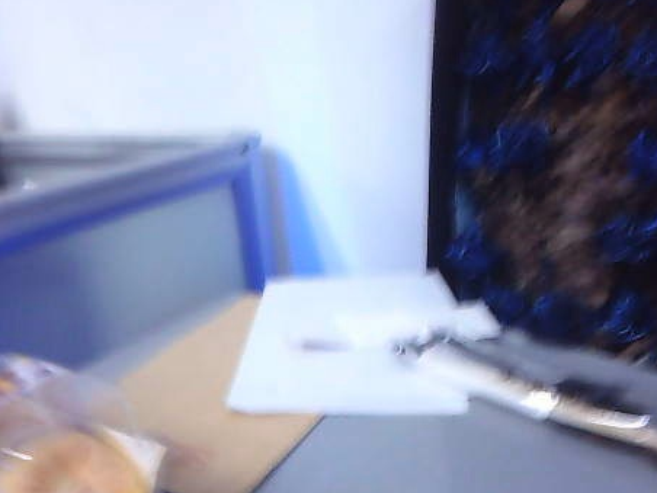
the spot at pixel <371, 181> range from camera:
79.1 centimetres
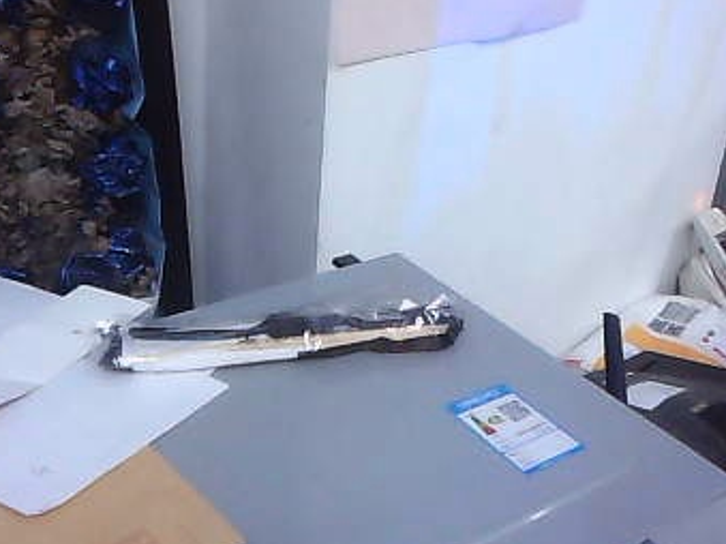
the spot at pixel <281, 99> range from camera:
79.6 centimetres
